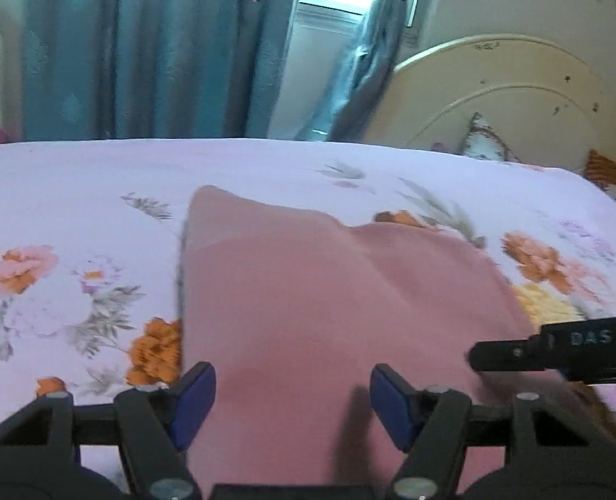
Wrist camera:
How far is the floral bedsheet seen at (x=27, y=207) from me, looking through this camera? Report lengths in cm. The depth is 31.2 cm.
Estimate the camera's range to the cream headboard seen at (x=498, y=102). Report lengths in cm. The depth is 143.3 cm.
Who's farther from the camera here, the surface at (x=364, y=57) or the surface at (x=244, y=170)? The surface at (x=364, y=57), it's more distant.
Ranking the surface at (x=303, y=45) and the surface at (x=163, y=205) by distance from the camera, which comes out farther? The surface at (x=303, y=45) is farther.
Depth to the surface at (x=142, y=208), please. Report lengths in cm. 34.4 cm.
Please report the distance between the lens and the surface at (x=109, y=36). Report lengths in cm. Roughly 99.9 cm from the viewpoint.
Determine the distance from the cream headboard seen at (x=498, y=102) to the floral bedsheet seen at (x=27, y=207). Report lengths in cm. ~160.2 cm
